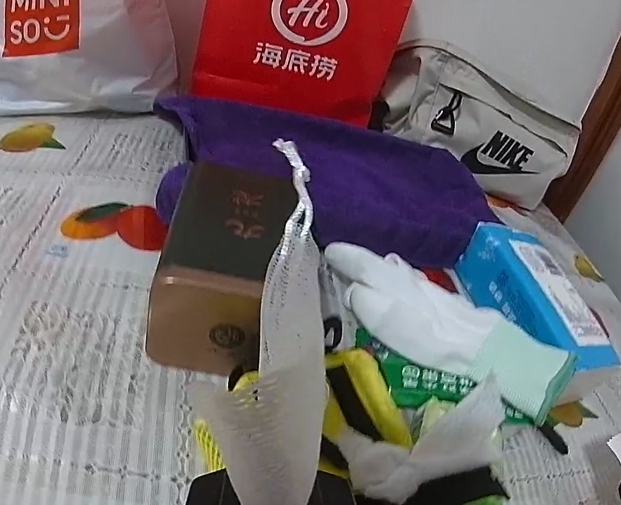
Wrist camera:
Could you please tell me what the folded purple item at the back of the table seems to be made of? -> Soft fabric
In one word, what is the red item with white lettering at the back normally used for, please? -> Carrying
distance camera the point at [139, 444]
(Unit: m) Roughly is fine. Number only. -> 0.18
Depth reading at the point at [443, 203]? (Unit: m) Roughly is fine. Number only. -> 0.47
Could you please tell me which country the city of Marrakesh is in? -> Marrakesh is in Morocco.
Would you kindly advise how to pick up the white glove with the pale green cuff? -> Pinch it gently by the cuff
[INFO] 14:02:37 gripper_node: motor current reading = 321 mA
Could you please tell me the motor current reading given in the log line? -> 321 mA
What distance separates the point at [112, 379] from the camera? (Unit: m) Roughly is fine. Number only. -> 0.20
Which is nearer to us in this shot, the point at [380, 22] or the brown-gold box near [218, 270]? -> brown-gold box near [218, 270]
